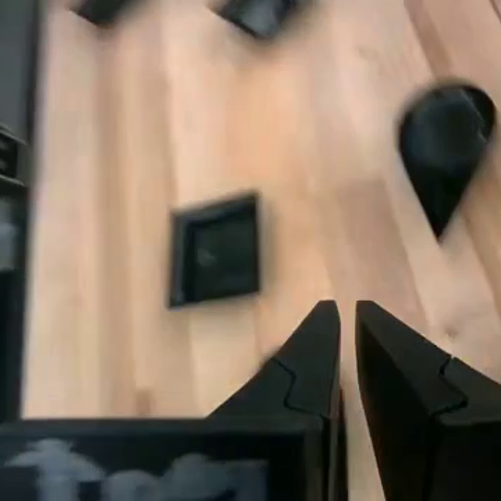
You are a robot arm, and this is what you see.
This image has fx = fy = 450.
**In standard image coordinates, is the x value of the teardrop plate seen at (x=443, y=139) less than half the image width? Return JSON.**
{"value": "no"}

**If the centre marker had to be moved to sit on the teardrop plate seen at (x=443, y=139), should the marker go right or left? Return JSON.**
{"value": "right"}

